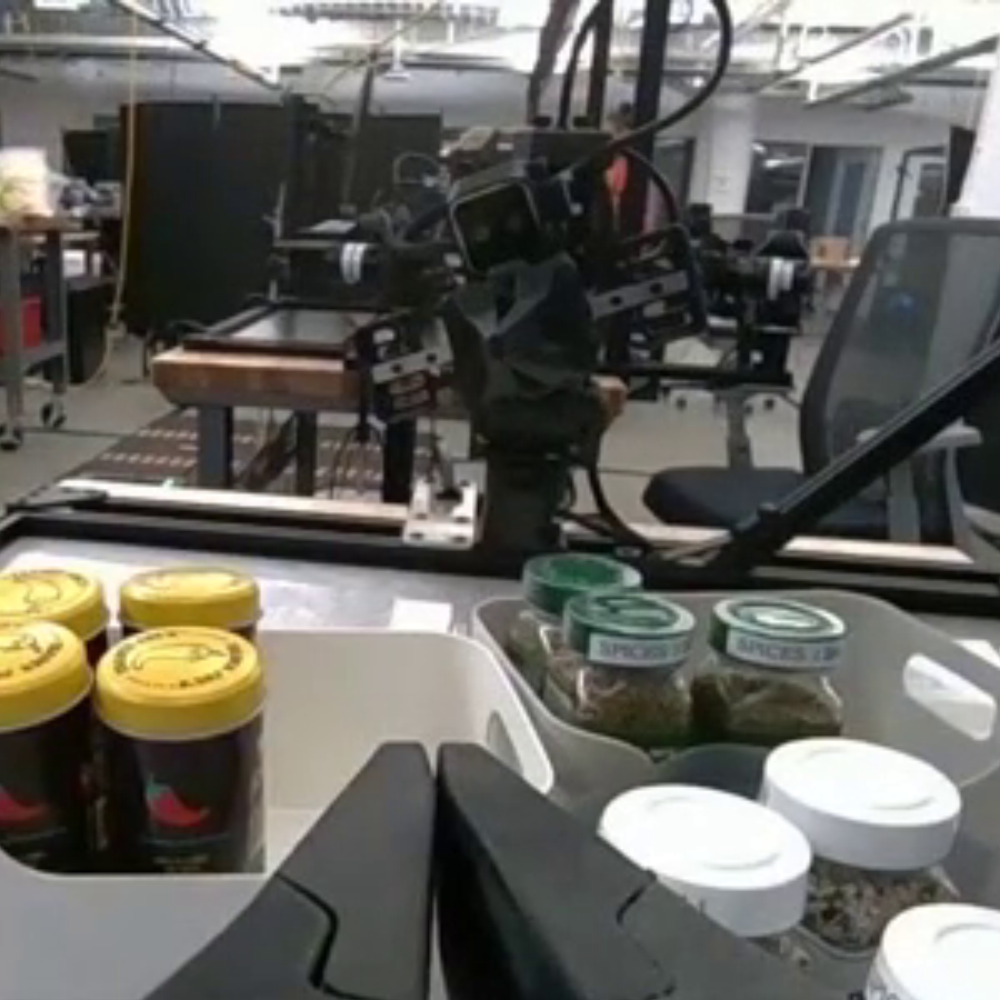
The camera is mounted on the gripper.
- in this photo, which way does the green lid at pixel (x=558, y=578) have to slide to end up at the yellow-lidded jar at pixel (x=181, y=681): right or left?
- left
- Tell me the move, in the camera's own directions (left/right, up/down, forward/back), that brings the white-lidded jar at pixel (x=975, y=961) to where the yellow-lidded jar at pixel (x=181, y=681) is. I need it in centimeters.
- 16.4 cm left, 4.6 cm up, 10.0 cm forward
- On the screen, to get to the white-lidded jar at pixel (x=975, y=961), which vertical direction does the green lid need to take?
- down
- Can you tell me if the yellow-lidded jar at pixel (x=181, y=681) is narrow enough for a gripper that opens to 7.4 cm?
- yes
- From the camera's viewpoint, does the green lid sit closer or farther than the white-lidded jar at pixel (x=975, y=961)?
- farther
